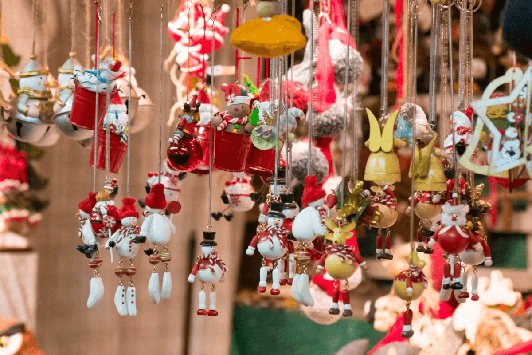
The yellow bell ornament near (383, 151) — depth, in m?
0.768 m, roughly.

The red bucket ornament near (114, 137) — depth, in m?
0.889 m, roughly.

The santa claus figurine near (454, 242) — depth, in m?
0.759 m, roughly.

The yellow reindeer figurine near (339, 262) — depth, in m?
0.748 m, roughly.

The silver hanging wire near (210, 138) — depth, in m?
0.845 m, roughly.

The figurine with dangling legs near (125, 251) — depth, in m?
0.819 m, roughly.

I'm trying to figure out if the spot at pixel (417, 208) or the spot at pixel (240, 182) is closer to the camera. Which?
Pretty sure it's the spot at pixel (417, 208).

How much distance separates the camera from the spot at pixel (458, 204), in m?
0.768 m or so.

